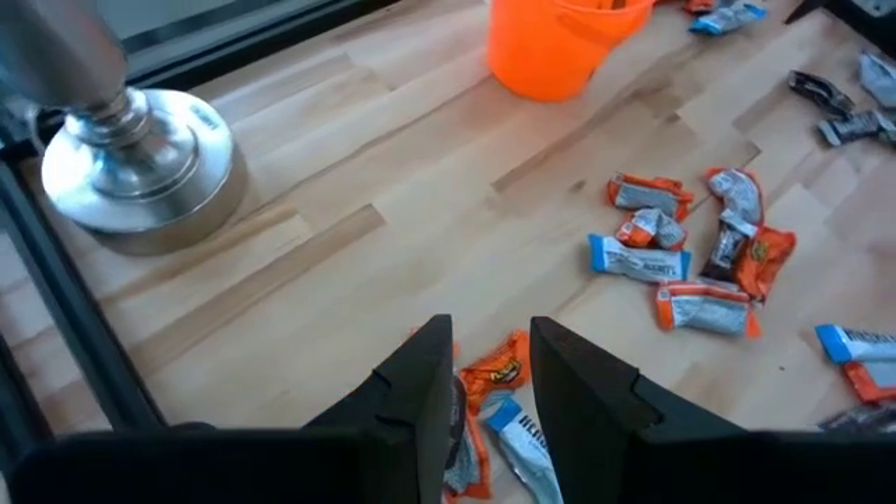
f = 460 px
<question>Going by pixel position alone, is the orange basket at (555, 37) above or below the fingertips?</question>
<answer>above</answer>
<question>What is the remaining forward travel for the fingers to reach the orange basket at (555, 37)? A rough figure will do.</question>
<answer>approx. 12 in</answer>
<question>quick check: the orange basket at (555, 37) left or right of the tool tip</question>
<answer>right</answer>
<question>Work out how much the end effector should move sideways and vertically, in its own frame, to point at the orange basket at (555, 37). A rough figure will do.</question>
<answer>right by 3 in; up by 4 in</answer>
